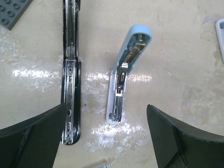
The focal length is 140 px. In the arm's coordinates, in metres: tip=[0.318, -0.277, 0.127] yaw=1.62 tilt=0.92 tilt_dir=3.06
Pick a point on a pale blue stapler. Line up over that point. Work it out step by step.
Pale blue stapler: pixel (124, 77)
Spot straight below the gripper: (98, 102)
Gap right in the picture ≈ 0.039 m
Gap up in the picture ≈ 0.043 m
Picture right, in the arm's axes = (cos(yaw), sin(yaw)) = (cos(1.62), sin(1.62)) = (-0.049, 0.999)
Picture up, in the arm's axes = (-sin(yaw), cos(yaw)) = (-0.999, -0.049)
Move = gap right * picture right + gap up * picture up = 0.039 * (-0.049, 0.999) + 0.043 * (-0.999, -0.049) = (-0.045, 0.037) m
New position = tip + move = (0.318, -0.277) + (-0.045, 0.037) = (0.273, -0.240) m
Distance to move = sqrt((-0.045)^2 + 0.037^2) = 0.058 m
Lined up to begin with (within 0.02 m)? 0.058 >= 0.02, so no
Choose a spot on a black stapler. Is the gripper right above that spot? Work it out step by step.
Black stapler: pixel (70, 80)
Spot straight below the gripper: (98, 102)
Gap right in the picture ≈ -0.049 m
Gap up in the picture ≈ 0.037 m
Picture right, in the arm's axes = (cos(yaw), sin(yaw)) = (cos(1.62), sin(1.62)) = (-0.049, 0.999)
Picture up, in the arm's axes = (-sin(yaw), cos(yaw)) = (-0.999, -0.049)
Move = gap right * picture right + gap up * picture up = -0.049 * (-0.049, 0.999) + 0.037 * (-0.999, -0.049) = (-0.035, -0.051) m
New position = tip + move = (0.318, -0.277) + (-0.035, -0.051) = (0.283, -0.328) m
Distance to move = sqrt((-0.035)^2 + (-0.051)^2) = 0.062 m
Lined up (within 0.02 m)? 0.062 >= 0.02, so no
